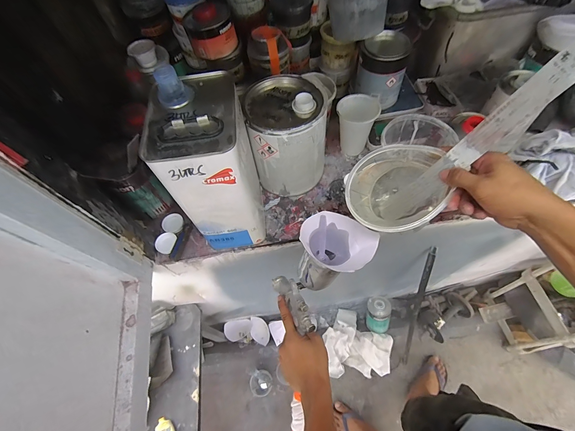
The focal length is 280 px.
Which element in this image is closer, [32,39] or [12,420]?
[12,420]

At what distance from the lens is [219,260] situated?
24.15 inches

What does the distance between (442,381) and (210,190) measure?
4.467 ft

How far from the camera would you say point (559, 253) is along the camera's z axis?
318 mm

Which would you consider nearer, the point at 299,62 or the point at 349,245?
the point at 349,245

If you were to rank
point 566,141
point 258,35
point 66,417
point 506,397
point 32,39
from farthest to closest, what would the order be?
point 506,397
point 258,35
point 566,141
point 32,39
point 66,417

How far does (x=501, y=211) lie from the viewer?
336 mm

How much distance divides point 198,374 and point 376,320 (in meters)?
0.77

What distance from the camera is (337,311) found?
4.679 ft

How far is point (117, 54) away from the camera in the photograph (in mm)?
637

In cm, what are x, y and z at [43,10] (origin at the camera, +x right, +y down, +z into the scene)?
(-38.6, -32.4, 44.3)

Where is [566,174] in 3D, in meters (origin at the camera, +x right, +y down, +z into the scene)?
(0.500, -0.074, 0.502)

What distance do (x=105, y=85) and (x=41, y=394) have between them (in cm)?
56.2

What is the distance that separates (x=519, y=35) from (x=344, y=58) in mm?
409

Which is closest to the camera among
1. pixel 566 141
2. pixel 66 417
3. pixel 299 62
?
pixel 66 417

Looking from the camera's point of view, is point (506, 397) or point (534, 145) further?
point (506, 397)

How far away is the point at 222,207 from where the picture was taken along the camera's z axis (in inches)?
17.88

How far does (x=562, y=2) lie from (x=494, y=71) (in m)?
0.17

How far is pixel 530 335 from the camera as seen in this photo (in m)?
1.16

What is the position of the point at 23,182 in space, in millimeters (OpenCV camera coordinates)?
(-296, -37, 314)

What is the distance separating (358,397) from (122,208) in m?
1.24

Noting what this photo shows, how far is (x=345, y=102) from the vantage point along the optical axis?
0.63m

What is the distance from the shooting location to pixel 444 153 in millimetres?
393
